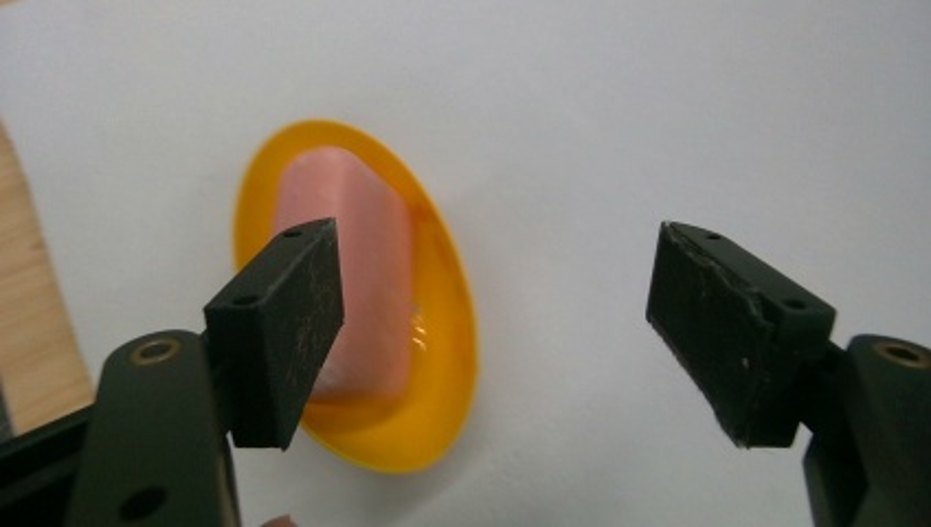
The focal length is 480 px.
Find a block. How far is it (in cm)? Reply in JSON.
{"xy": [365, 273], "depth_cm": 14.9}
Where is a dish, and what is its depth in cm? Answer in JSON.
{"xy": [440, 363], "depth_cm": 17.4}
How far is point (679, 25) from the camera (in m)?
0.284
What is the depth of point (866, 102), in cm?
27.4
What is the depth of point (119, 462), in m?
0.053
